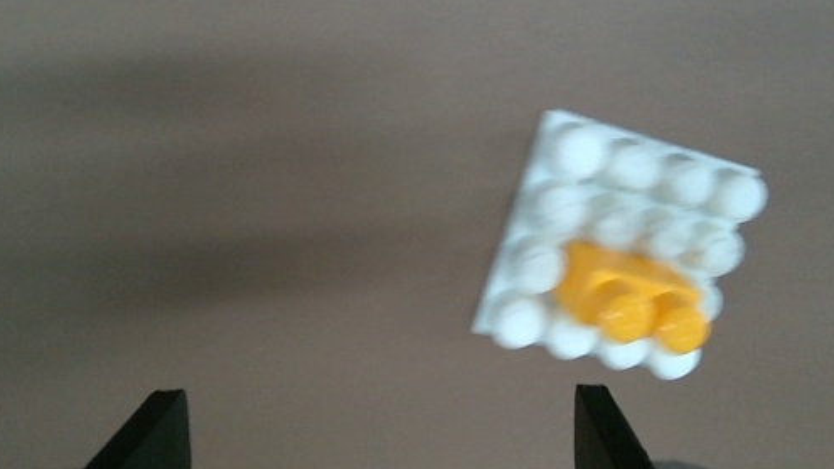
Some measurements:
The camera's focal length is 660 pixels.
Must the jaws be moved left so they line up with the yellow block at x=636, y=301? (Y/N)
N
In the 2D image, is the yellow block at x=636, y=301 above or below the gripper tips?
above
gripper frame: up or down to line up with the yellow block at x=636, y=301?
down
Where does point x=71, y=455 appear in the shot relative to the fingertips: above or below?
below
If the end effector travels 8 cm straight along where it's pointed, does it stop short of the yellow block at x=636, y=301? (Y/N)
Y
